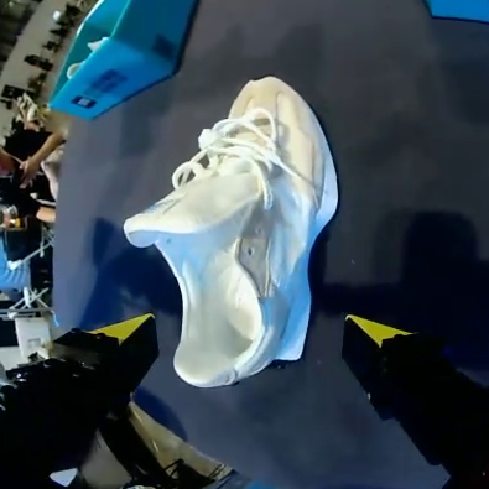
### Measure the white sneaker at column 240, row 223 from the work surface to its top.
It's 15.9 cm tall.

